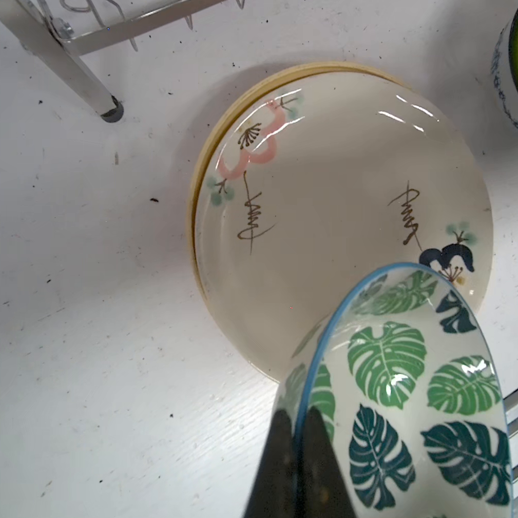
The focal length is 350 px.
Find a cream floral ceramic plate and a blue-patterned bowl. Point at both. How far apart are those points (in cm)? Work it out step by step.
Cream floral ceramic plate: at (339, 183), depth ≈ 24.2 cm
Blue-patterned bowl: at (397, 380), depth ≈ 17.0 cm
Gap in the image plane ≈ 10.0 cm
Depth gap = 24.2 − 17.0 = 7.2 cm
Total distance = √(gap in the image plane² + depth gap²) = √(10.0² + 7.2²) = 12.3 cm
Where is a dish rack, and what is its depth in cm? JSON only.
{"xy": [41, 29], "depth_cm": 15.5}
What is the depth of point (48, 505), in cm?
22.2
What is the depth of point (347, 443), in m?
0.154
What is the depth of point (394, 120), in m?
0.240
